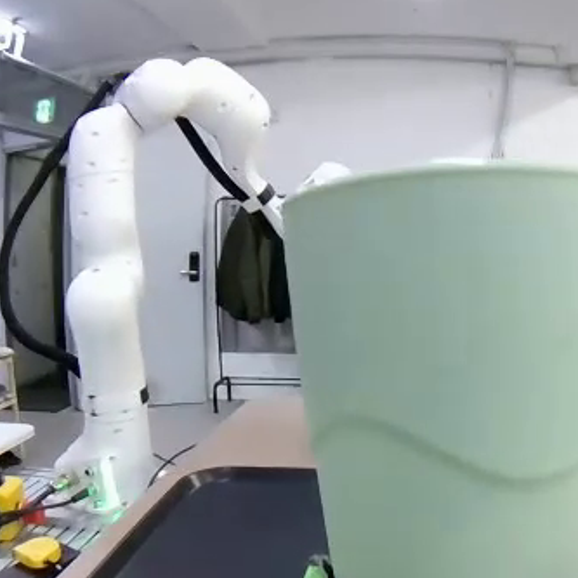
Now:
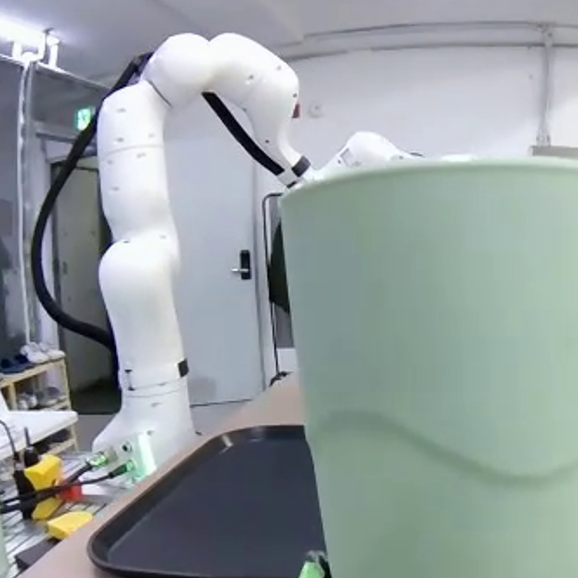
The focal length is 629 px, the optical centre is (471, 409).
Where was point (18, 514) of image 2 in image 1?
out of view
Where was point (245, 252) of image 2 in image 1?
[194, 254]
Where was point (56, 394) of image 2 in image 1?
[3, 392]
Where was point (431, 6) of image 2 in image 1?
[396, 18]
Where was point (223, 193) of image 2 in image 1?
[176, 194]
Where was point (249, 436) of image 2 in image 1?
[217, 475]
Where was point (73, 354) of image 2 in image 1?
[19, 349]
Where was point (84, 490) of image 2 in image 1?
[47, 513]
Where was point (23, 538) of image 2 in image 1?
out of view
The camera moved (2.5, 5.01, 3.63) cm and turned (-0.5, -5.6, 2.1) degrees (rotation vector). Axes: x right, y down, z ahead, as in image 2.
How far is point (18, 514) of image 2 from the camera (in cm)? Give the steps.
Match in image 1: out of view, so can't triangulate
Depth by eye ≈ 79.5 cm
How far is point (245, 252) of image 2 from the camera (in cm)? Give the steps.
Match in image 1: (194, 254)
Lens distortion: too large to triangulate
Depth by eye ≈ 406.8 cm
